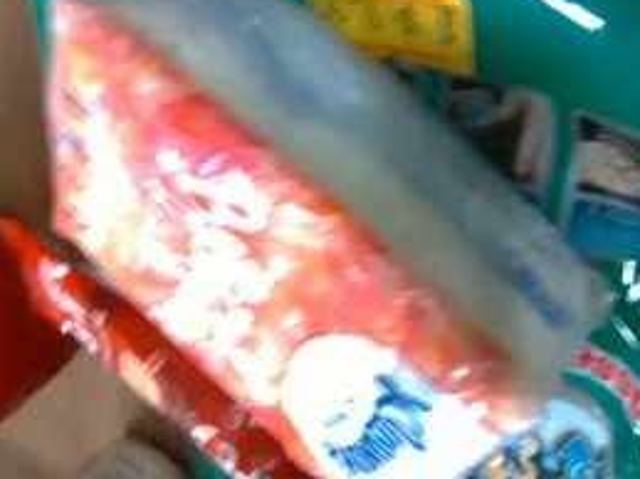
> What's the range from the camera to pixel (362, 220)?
9.1 centimetres
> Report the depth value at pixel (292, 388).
10.7 centimetres
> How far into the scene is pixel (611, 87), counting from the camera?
8.9 centimetres
